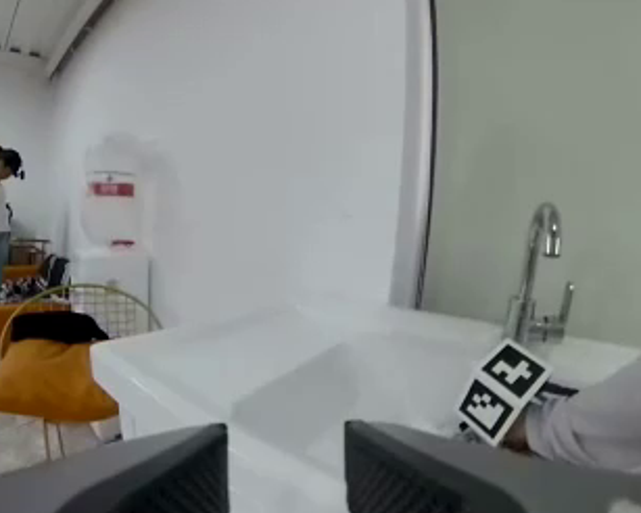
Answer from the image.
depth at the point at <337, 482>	8 inches.
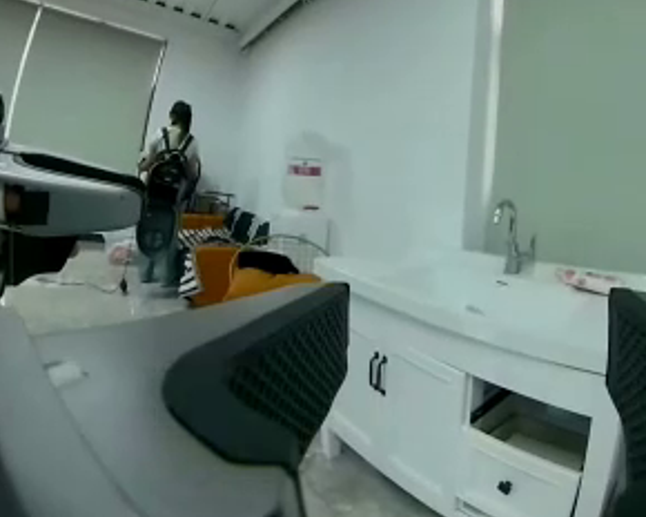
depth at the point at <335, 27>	86 inches.
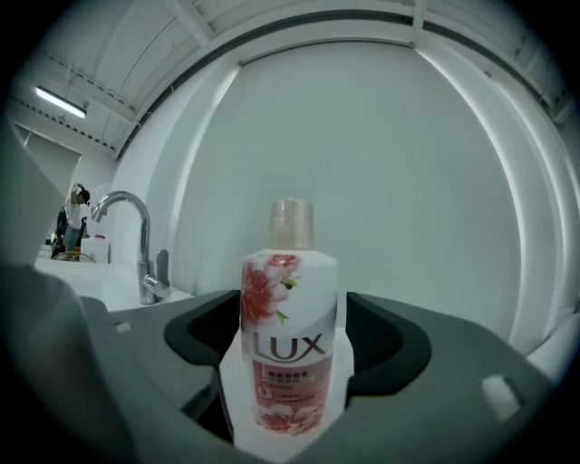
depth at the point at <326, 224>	13 inches.
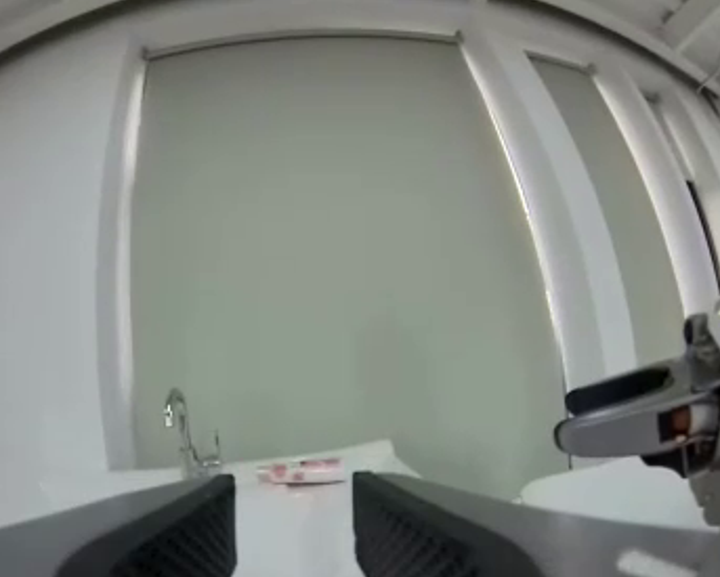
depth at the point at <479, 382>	40 inches.
